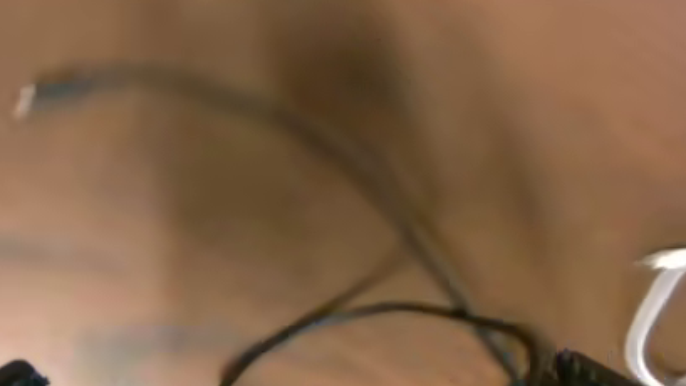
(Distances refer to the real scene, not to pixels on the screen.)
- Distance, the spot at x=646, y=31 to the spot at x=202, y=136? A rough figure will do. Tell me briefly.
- Just about 283 mm.
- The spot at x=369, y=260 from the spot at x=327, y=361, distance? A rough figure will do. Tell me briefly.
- Straight line: 52 mm.
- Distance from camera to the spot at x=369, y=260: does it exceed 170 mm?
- yes
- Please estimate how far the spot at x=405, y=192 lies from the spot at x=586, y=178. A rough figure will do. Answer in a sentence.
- They're about 113 mm apart.
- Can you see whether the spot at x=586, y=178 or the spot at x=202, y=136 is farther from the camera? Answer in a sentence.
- The spot at x=586, y=178 is farther.
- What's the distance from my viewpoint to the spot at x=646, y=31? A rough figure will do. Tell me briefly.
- Approximately 355 mm.
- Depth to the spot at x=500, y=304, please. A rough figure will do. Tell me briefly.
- Close to 291 mm.
